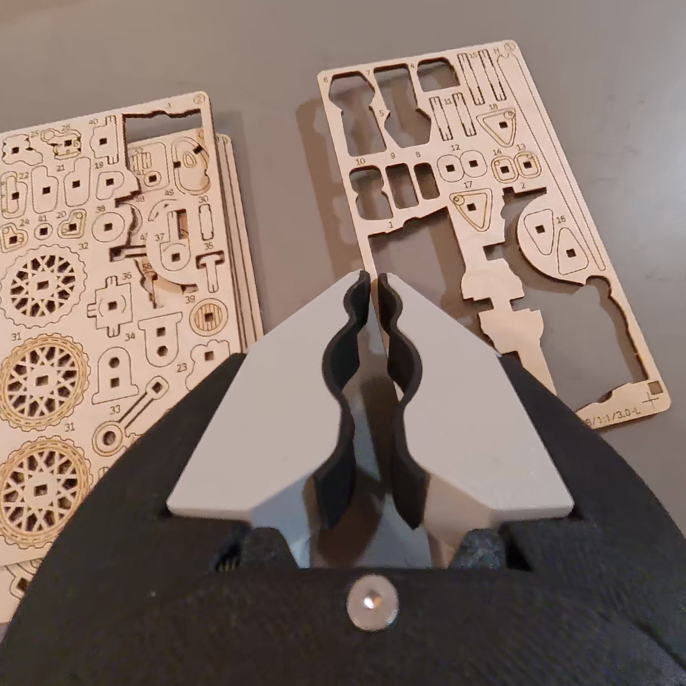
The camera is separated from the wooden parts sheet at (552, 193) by 156 millimetres.
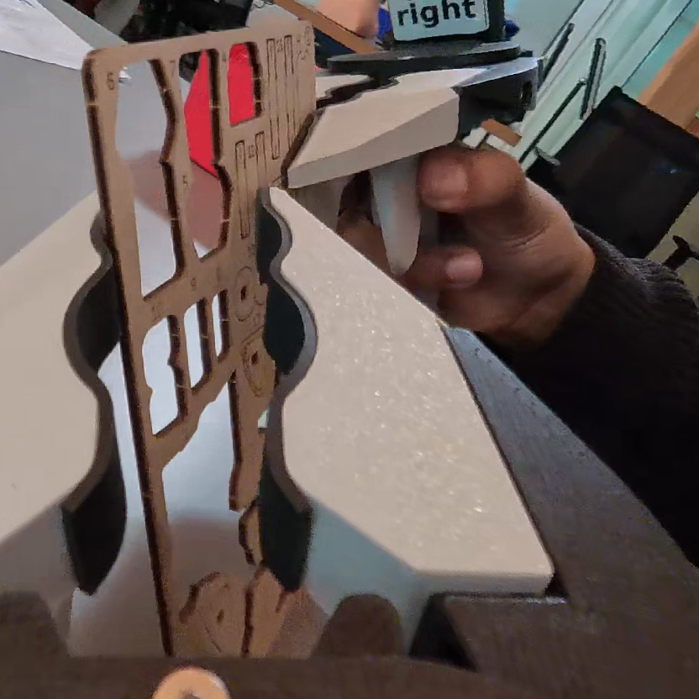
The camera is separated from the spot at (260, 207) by 121 millimetres.
